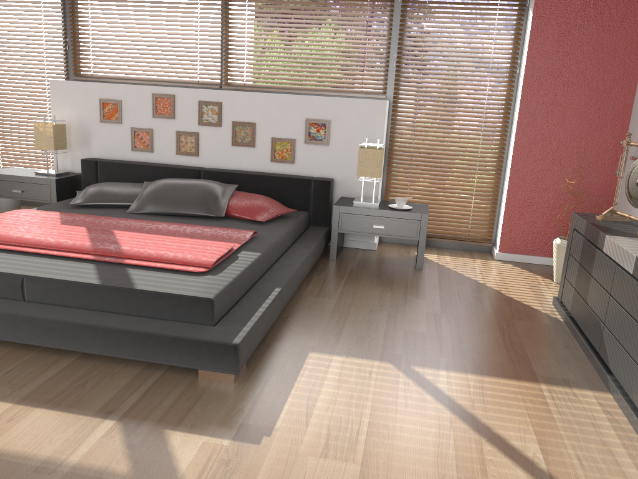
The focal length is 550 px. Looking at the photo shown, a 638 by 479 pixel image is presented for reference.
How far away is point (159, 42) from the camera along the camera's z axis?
4.77 metres

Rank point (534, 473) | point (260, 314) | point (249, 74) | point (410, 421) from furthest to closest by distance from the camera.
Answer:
point (249, 74) > point (260, 314) > point (410, 421) > point (534, 473)

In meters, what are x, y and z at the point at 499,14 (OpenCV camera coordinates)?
(1.39, -1.74, 4.26)

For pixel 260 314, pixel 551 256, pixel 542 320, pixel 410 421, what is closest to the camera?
pixel 410 421

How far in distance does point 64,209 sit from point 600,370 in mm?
3487

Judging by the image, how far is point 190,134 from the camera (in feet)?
15.2

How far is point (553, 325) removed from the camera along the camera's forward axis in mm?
3168

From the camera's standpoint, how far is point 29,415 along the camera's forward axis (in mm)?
2008

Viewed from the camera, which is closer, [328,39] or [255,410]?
[255,410]

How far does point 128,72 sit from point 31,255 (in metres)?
2.61

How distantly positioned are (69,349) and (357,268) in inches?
84.1

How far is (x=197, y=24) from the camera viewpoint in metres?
4.75

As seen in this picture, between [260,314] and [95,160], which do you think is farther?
[95,160]

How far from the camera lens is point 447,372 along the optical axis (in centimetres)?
253

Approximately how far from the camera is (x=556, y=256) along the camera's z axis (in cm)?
392

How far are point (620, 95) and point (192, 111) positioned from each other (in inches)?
130

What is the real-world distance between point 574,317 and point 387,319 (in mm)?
1055

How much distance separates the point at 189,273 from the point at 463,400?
1.40m

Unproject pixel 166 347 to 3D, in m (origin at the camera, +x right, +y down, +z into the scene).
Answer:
(-0.64, 0.45, 2.30)

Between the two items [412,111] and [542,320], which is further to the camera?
[412,111]

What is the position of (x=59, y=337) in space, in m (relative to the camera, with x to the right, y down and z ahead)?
(-1.12, 0.42, 2.39)

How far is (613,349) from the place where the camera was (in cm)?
250

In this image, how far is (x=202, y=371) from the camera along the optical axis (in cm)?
233
